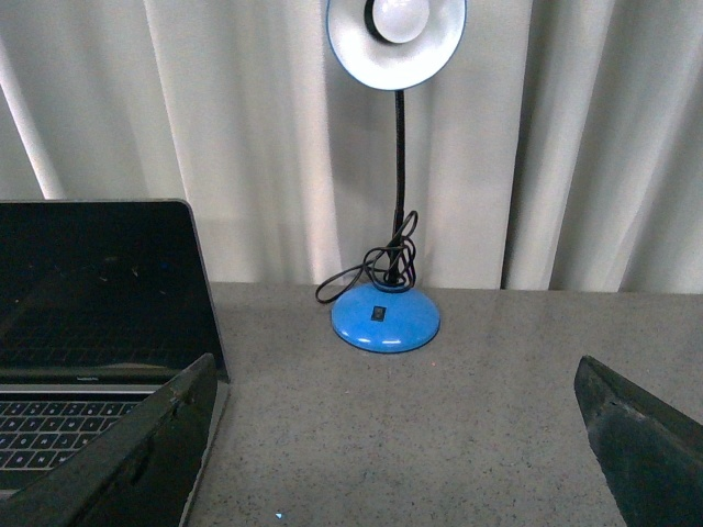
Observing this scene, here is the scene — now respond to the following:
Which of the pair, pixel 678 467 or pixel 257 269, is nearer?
pixel 678 467

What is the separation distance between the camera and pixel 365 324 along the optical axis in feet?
1.690

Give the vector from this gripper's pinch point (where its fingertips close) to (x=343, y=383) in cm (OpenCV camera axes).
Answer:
(-1.7, 9.7, 35.3)

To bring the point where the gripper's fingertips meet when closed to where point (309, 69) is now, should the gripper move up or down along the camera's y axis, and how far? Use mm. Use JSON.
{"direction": "up", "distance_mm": 246}

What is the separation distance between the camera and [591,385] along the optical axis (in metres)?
0.094

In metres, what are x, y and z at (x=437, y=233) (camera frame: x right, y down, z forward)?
(0.119, -0.049, 0.609)

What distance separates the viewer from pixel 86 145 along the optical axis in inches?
22.80

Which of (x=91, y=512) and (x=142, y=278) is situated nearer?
(x=91, y=512)

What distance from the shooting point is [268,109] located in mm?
550

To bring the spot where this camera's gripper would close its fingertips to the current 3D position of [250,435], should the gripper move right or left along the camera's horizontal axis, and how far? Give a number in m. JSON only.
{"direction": "left", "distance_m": 0.101}

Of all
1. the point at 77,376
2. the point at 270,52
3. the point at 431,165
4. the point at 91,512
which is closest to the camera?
the point at 91,512

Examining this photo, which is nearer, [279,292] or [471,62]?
[471,62]

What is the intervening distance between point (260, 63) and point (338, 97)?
102mm

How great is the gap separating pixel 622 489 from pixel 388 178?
530 mm

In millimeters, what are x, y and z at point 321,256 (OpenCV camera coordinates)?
(-44, -18, 627)

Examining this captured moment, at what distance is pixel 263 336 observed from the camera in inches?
20.29

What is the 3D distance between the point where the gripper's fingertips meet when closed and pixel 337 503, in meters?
0.299

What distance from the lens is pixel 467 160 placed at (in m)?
0.548

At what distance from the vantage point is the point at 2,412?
16.68 inches

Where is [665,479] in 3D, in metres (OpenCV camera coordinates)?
(0.054, 0.036, 0.075)

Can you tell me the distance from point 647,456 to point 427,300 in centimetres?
47.9

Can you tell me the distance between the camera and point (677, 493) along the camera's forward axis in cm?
7.3

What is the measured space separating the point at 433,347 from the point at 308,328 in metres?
0.149

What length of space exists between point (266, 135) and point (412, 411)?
1.261ft

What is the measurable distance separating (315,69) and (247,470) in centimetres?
41.6

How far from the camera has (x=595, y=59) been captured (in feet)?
1.615

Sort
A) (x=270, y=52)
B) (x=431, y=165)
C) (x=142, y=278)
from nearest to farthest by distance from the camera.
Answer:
(x=142, y=278) < (x=270, y=52) < (x=431, y=165)
